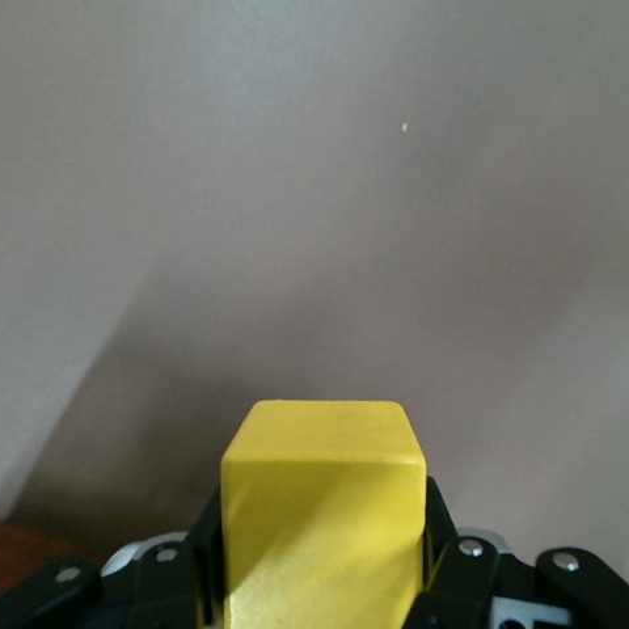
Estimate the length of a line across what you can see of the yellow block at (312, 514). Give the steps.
Actual size ≈ 5.0 cm
Endpoints: (223, 514), (423, 514)
Apparent size = 423 - 223 = 200 px
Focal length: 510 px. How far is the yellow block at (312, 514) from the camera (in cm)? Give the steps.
Distance from the camera = focal length × actual size / apparent size = 510 × 5.0 / 200 = 12.8 cm
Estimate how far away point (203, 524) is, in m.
0.129
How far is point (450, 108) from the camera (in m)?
0.398
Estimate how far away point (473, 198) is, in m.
0.421
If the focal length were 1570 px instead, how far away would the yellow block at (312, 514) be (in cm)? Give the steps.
Distance from the camera = focal length × actual size / apparent size = 1570 × 5.0 / 200 = 39.2 cm
